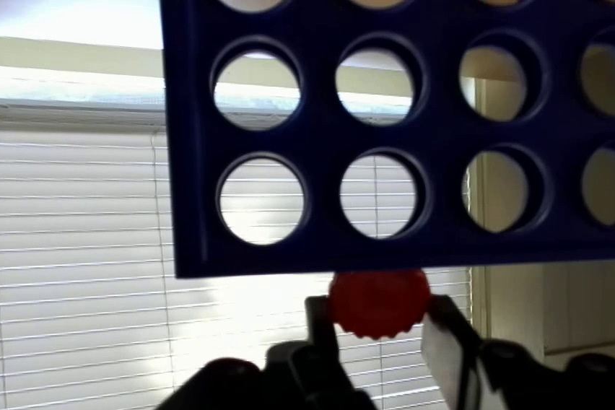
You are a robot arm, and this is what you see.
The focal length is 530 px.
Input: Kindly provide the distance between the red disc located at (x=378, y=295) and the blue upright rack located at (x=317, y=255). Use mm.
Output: 22 millimeters
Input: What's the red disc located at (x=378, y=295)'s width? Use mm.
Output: 20 millimeters
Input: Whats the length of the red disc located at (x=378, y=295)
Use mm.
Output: 29 millimeters
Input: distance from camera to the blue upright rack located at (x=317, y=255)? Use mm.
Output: 147 millimeters
